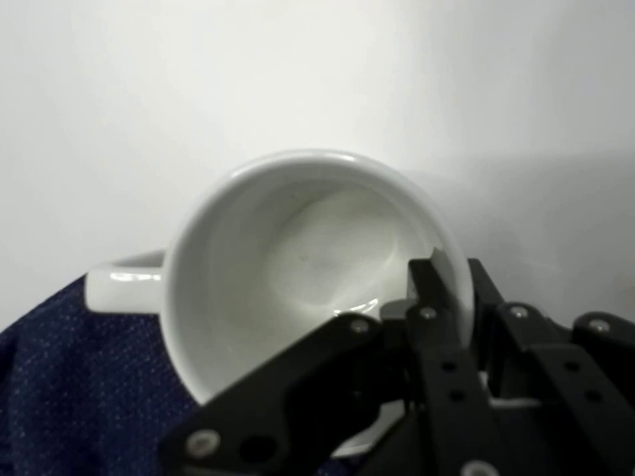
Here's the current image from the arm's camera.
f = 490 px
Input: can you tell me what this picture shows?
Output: a black gripper is at the rim of an empty white mug on a white surface, with some dark blue fabric next to it.
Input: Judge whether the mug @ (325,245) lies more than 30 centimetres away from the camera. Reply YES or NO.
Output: NO
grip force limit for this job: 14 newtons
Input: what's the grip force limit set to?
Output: 14 newtons
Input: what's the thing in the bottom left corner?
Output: dark blue fabric
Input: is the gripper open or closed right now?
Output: it looks mostly closed, with its fingers on either side of the mug's rim.
